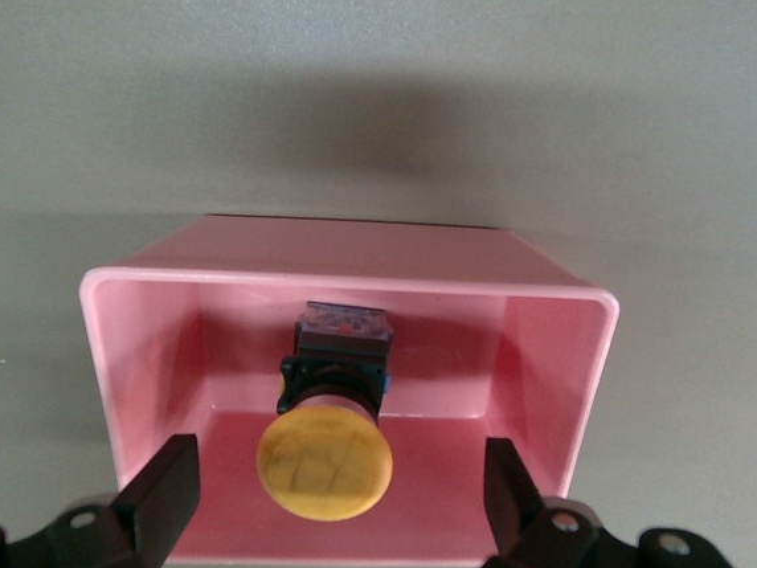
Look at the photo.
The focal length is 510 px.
Input: Which horizontal direction does the pink bin seen at (139,330) take toward the yellow button seen at (324,465) in this image, right or left?
Output: Right
Input: Image-space vertical direction needed to move the yellow button seen at (324,465) onto the pink bin seen at (139,330): up or down?
Output: Up
